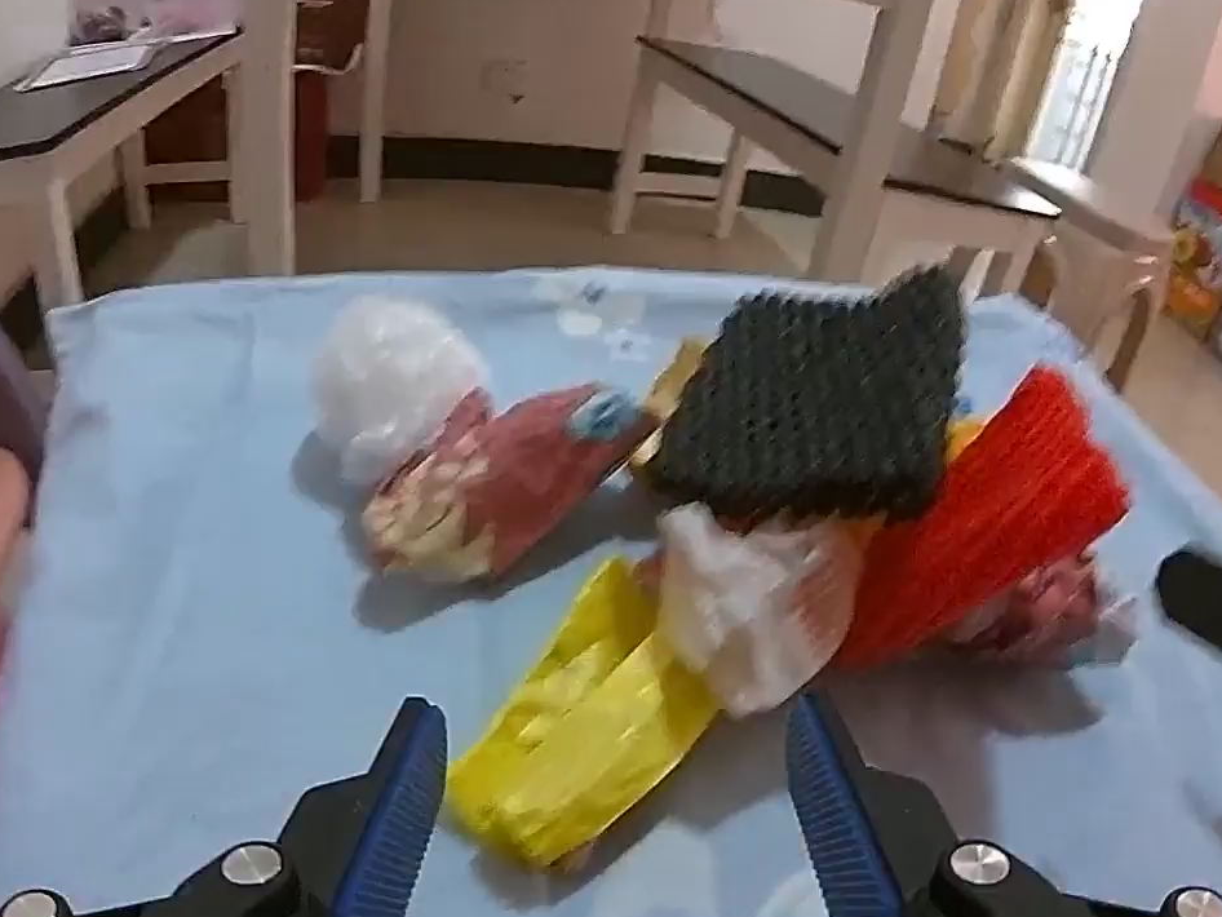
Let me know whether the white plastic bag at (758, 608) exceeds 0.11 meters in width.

no

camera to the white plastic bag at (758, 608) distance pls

about 17.4 centimeters

